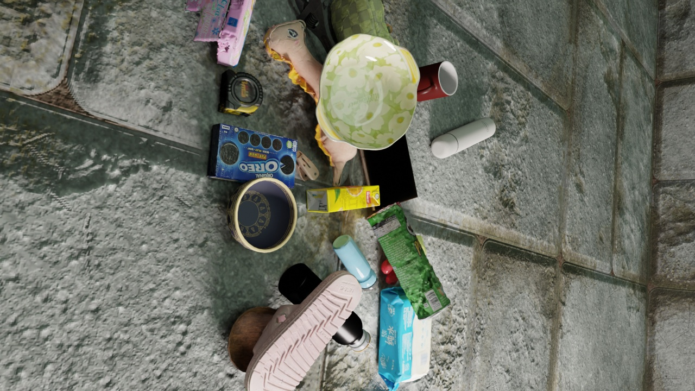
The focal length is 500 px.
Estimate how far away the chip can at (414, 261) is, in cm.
95.5
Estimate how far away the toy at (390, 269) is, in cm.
102.7
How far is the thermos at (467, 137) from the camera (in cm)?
118.8
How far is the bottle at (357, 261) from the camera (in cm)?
93.4
